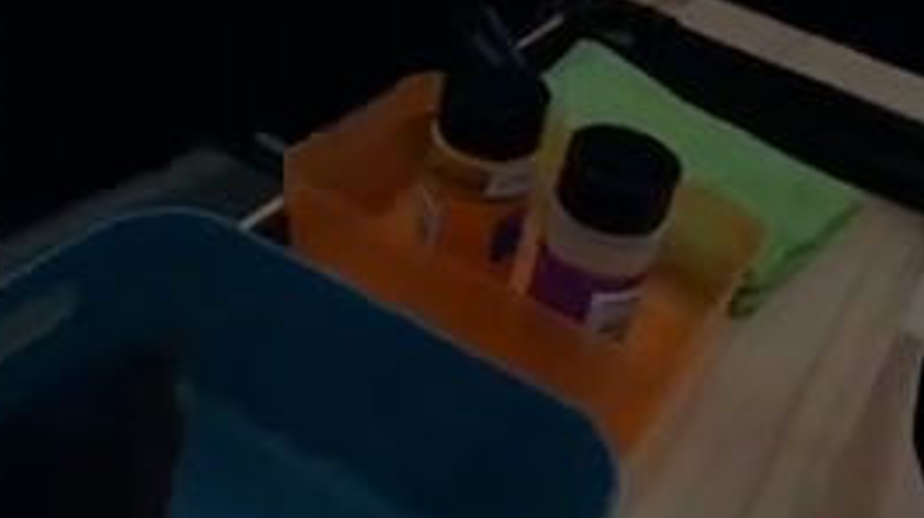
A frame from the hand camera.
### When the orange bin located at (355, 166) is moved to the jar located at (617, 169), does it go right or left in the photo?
right

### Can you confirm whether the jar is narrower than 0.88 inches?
no

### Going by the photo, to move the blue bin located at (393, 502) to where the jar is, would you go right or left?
right

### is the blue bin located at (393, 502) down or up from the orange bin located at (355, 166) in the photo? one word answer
down

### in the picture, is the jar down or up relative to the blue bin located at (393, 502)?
up

